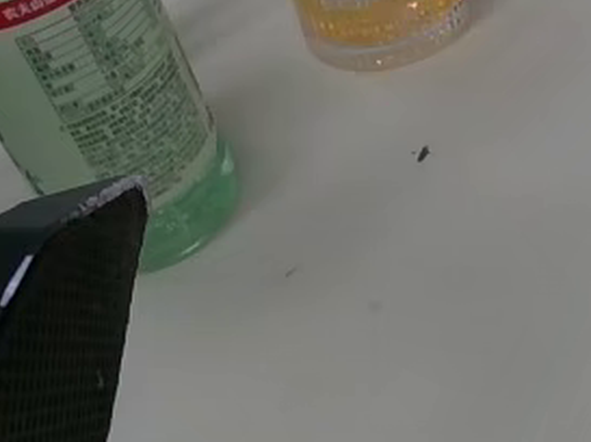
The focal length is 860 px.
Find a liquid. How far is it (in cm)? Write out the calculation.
Location: (87, 92)
Opposite edges: (2, 141), (173, 34)
Span in pixels = sqrt((173 - 2)^2 + (141 - 34)^2) = 202 px
Actual span ≈ 5.6 cm
Distance from the camera = focal length * actual span / span in pixels = 860 * 5.6 / 202 = 23.8 cm
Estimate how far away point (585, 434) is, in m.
0.190
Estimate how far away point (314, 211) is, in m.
0.267
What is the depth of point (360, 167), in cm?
27.8
